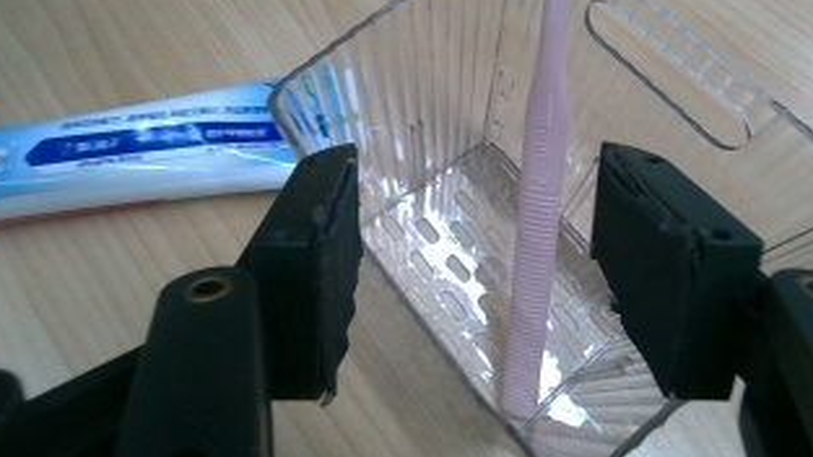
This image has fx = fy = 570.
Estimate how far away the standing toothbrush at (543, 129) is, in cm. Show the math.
Actual size ~ 1.2 cm
Edge pixels: (527, 128), (568, 132)
Size in the image = sqrt((568 - 527)**2 + (132 - 128)**2) = 41 px
Depth = focal length * actual size / size in the image = 570 * 1.2 / 41 = 16.7 cm
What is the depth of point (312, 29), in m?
0.28
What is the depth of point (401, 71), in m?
0.17
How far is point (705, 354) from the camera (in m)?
0.07
